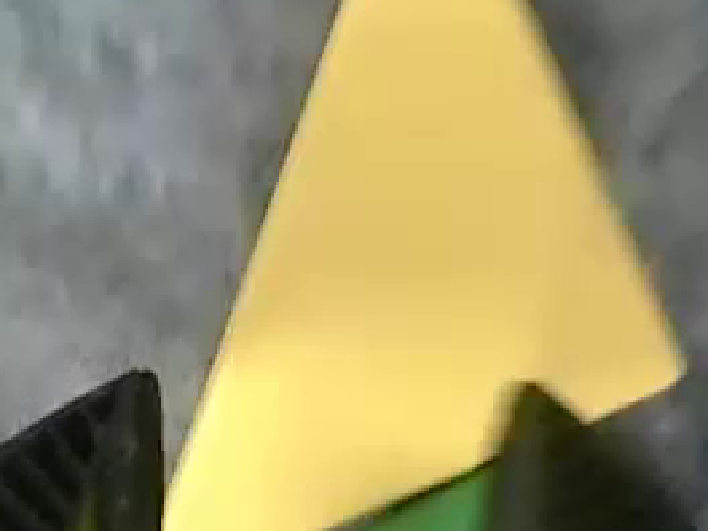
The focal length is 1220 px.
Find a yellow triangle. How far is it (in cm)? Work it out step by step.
Location: (425, 229)
Opposite edges: (270, 195), (675, 339)
Apparent size = √((675 - 270)² + (339 - 195)²) = 430 px
Physical size ≈ 4.8 cm
Depth = focal length · physical size / apparent size = 1220 · 4.8 / 430 = 13.6 cm
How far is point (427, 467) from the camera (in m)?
0.14
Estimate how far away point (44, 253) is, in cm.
14.0
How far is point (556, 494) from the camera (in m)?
0.11
